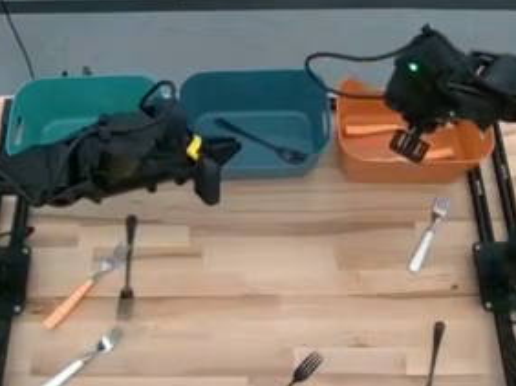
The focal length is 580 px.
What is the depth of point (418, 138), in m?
0.886
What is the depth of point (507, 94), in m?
0.698
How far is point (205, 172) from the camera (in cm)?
71.7
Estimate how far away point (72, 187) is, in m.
0.699
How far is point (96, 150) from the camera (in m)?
0.684
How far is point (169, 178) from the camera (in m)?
0.775
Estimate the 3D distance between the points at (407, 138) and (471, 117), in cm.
12.2
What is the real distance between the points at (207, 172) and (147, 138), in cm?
11.2
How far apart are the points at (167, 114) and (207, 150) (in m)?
0.073
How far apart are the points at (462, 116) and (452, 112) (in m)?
0.013
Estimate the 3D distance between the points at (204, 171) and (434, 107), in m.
0.351
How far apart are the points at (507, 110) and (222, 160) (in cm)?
37.1
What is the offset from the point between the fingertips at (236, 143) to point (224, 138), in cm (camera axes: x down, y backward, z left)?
-0.7, 0.5, 1.8
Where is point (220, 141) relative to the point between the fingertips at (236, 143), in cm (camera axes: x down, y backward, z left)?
-0.2, 0.4, 2.3
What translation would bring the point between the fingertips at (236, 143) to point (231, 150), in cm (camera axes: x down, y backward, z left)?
1.2, 2.0, 0.7
